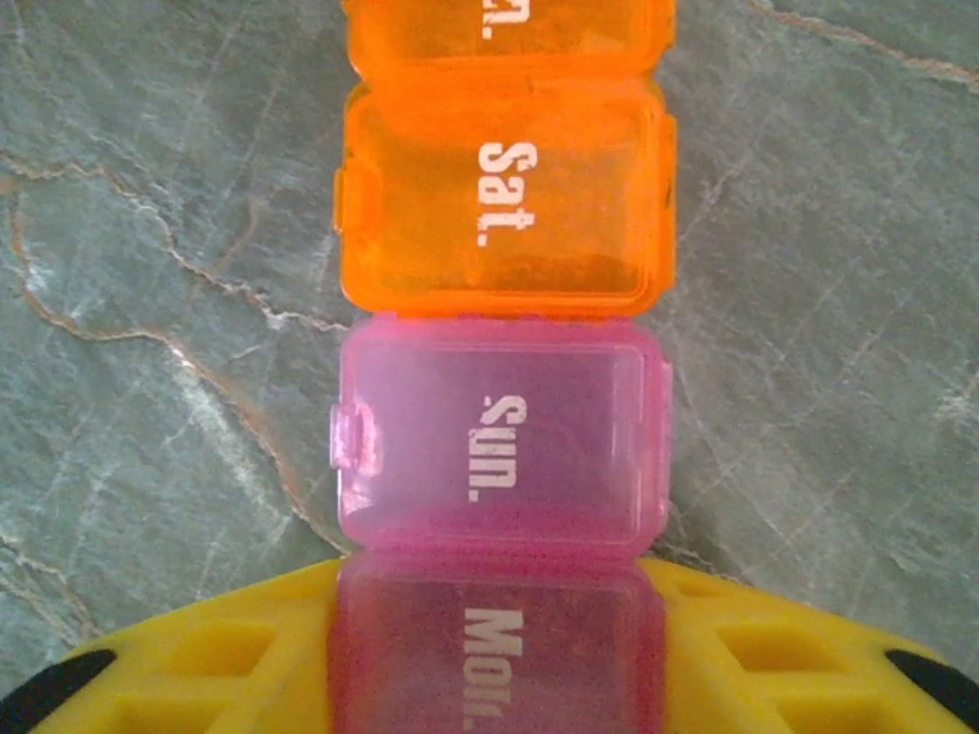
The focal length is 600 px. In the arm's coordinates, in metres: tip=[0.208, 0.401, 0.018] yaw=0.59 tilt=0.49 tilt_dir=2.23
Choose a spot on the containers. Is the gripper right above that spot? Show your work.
Containers: at (504, 427)
Spot straight below the gripper: (498, 586)
Offset right in the picture: about 0.001 m
Offset up in the picture: about 0.027 m
Picture right, in the arm's axes = (cos(yaw), sin(yaw)) = (cos(0.59), sin(0.59)) = (0.831, 0.556)
Picture up, in the arm's axes = (-sin(yaw), cos(yaw)) = (-0.556, 0.831)
Move = offset right * picture right + offset up * picture up = 0.001 * (0.831, 0.556) + 0.027 * (-0.556, 0.831) = (-0.014, 0.023) m
Goal = tip + move = (0.208, 0.401) + (-0.014, 0.023) = (0.194, 0.424) m
Length of the move = sqrt((-0.014)^2 + 0.023^2) = 0.027 m
Lined up (within 0.02 m)? 0.027 >= 0.02, so no
